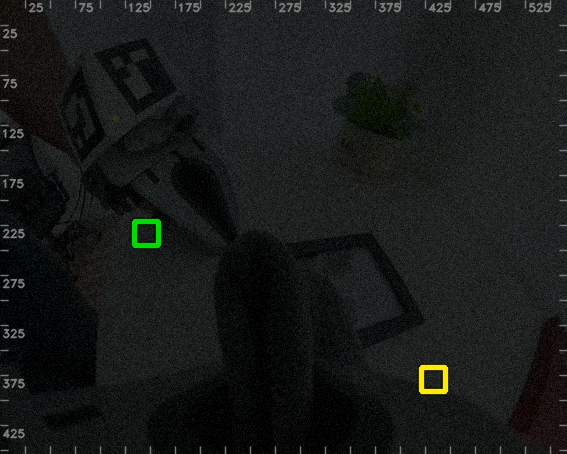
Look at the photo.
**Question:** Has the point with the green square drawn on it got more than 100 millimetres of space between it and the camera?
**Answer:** yes

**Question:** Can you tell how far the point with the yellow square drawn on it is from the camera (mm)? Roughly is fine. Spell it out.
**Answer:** one hundred eleven millimetres

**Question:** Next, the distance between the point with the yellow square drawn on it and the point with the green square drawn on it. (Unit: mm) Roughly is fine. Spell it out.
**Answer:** three hundred forty-three millimetres

